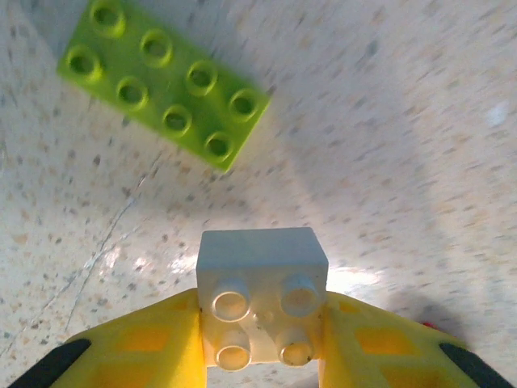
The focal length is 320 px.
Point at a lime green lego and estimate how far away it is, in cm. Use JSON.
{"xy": [161, 101], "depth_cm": 10.3}
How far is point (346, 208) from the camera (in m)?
0.134
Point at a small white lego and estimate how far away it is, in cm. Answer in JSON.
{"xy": [262, 275], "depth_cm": 7.9}
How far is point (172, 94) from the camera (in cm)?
10.3
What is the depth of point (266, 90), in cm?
11.7
